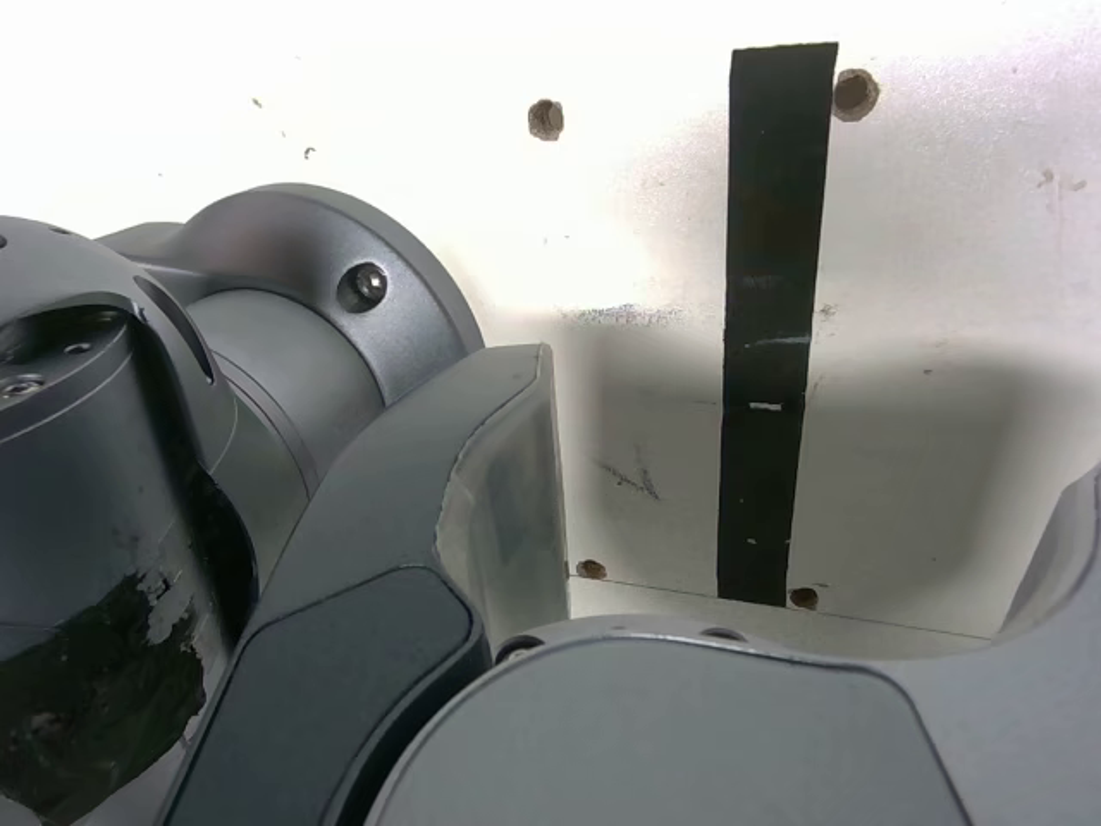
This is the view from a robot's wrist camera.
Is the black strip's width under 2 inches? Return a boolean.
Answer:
true
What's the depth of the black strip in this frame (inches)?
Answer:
6.3 inches
